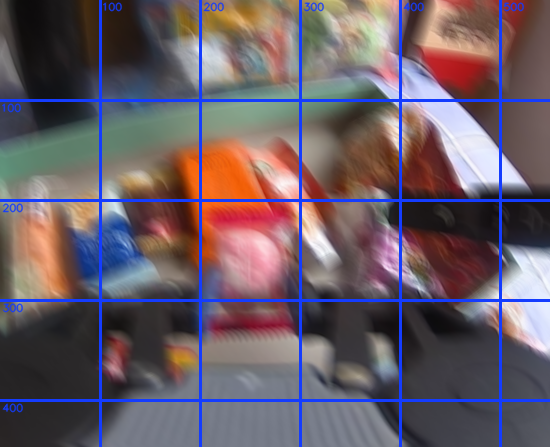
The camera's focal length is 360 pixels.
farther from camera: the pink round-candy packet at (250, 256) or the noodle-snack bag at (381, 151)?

The noodle-snack bag

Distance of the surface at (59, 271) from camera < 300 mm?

Yes

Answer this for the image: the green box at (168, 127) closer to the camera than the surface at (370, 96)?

Yes

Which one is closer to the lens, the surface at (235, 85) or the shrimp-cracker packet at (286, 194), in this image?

The shrimp-cracker packet at (286, 194)

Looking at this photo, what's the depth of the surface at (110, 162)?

276 mm

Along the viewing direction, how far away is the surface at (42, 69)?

225 mm

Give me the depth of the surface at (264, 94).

295 mm

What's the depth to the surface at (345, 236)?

282 mm

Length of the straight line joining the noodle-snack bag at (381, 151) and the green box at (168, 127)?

174 mm

